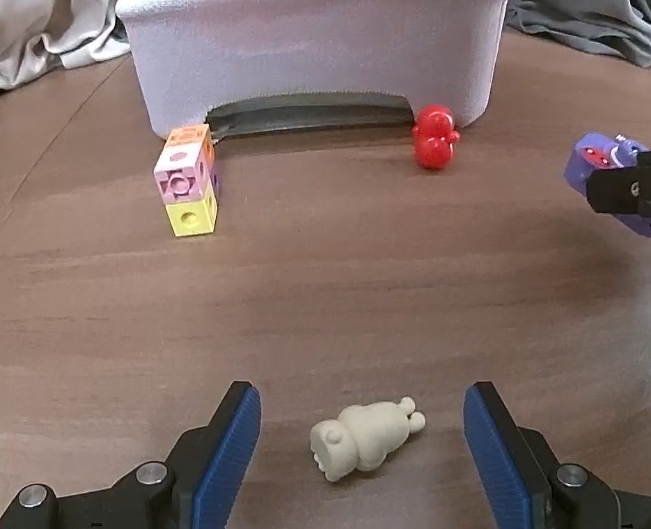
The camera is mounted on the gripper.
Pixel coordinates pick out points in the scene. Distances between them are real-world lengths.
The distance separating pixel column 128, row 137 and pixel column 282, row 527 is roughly 11 inches.
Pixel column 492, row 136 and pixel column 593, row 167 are 4 inches apart.
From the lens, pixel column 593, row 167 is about 6 inches away.
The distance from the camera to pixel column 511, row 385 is 5 inches.
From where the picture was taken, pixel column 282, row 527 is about 4 inches away.
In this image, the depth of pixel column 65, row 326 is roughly 7 inches.
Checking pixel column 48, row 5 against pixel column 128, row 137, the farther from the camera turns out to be pixel column 48, row 5.
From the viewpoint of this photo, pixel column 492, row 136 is 10 inches away.
